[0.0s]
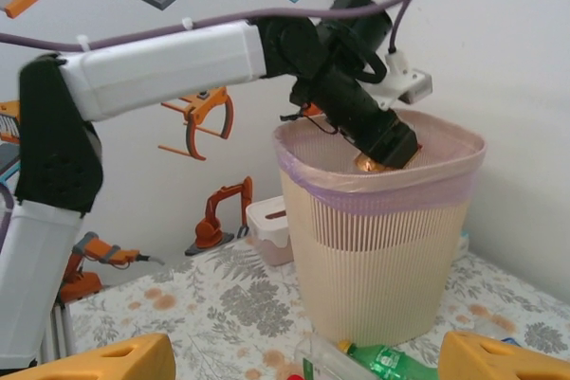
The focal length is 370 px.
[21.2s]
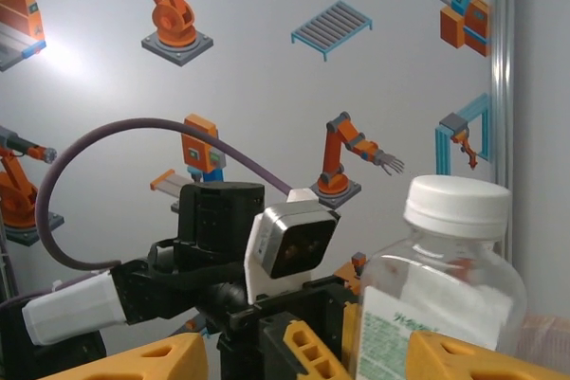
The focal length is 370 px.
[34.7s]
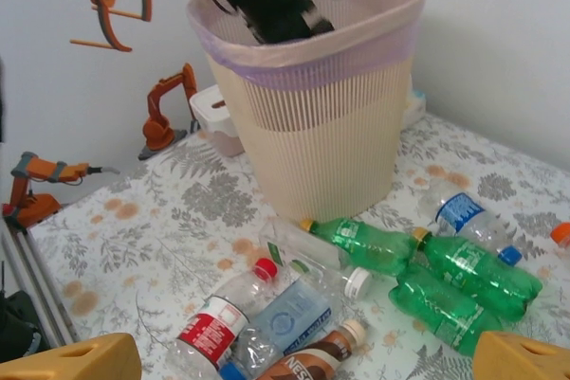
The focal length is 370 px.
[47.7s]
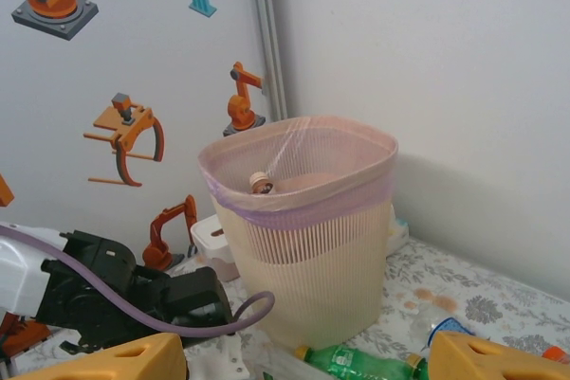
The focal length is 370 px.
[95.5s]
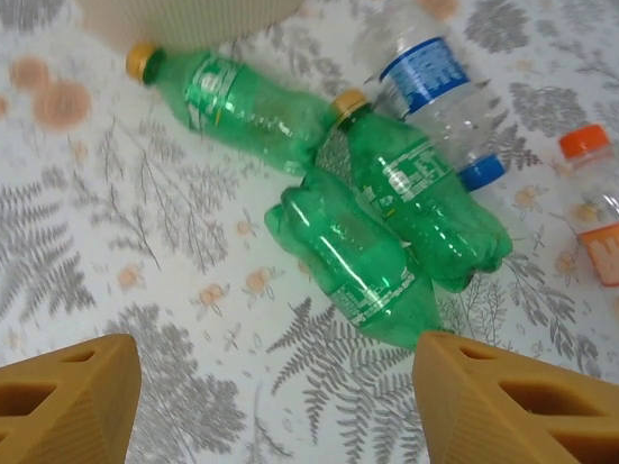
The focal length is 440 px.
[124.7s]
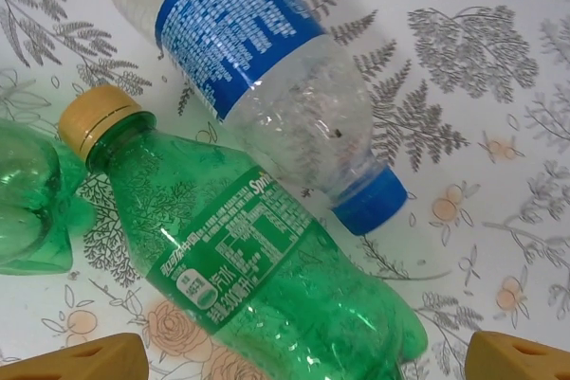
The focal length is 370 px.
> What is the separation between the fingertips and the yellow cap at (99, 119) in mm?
The gap is 107 mm.
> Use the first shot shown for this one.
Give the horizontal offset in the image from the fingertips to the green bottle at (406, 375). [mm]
Should be 125 mm to the right.
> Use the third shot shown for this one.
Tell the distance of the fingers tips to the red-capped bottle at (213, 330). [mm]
356 mm from the fingertips.
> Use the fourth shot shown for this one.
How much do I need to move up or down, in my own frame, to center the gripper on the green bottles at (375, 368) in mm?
Go 326 mm down.
